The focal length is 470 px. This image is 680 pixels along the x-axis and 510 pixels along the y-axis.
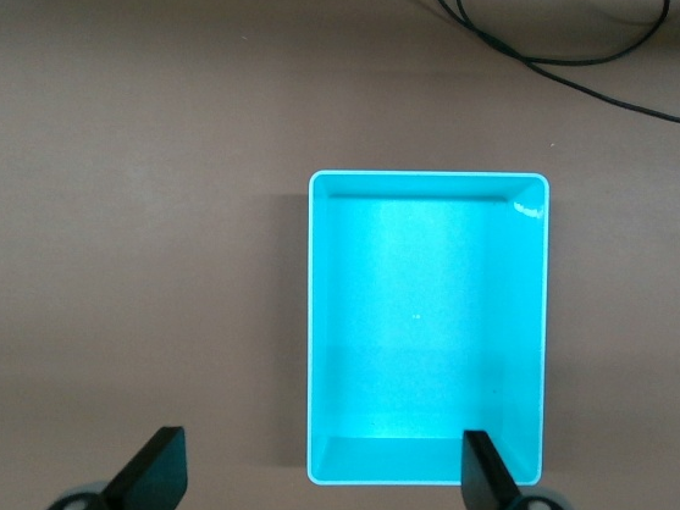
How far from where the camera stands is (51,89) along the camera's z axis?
0.590 m

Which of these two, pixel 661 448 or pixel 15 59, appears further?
pixel 15 59

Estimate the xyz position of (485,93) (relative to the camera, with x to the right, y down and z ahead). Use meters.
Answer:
(0.176, -0.195, 0.568)

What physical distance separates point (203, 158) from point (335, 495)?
0.445 metres

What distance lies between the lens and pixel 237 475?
57.8 centimetres

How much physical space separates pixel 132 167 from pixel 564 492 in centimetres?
66.4

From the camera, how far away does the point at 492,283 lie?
562mm

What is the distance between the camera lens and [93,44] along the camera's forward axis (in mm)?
588

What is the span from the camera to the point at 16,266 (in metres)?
0.591

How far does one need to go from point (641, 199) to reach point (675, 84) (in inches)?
5.70

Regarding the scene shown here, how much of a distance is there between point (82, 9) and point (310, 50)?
0.281m

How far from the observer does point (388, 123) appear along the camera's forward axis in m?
0.572

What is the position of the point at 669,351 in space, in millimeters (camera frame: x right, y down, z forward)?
(405, 119, 556)

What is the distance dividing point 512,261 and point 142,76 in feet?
1.619

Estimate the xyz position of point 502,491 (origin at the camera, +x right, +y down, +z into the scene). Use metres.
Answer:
(0.039, 0.057, 0.111)

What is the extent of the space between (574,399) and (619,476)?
0.113 m

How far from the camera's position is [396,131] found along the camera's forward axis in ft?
1.877

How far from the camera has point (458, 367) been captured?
56.4cm

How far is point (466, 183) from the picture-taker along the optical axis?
493 millimetres
